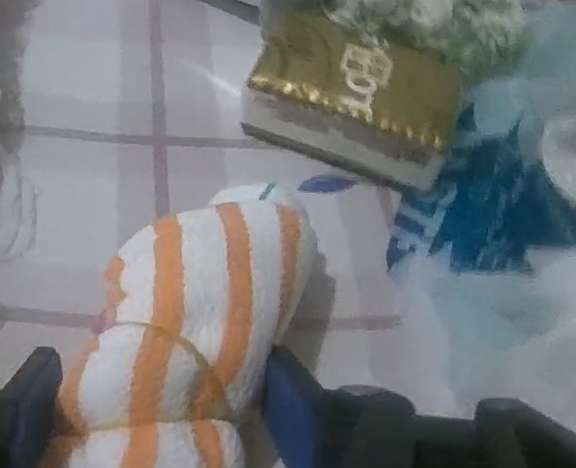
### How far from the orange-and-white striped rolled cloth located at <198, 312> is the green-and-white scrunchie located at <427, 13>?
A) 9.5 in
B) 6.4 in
B

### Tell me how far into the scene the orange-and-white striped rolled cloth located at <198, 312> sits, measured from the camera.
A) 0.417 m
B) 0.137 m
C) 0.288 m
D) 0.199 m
B

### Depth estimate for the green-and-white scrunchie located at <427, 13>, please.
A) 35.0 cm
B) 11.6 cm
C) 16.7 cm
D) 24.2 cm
D

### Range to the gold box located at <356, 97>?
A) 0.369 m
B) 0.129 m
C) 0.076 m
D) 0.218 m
D

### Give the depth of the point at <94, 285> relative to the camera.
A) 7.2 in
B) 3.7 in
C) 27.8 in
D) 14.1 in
A

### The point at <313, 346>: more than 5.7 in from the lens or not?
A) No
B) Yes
B

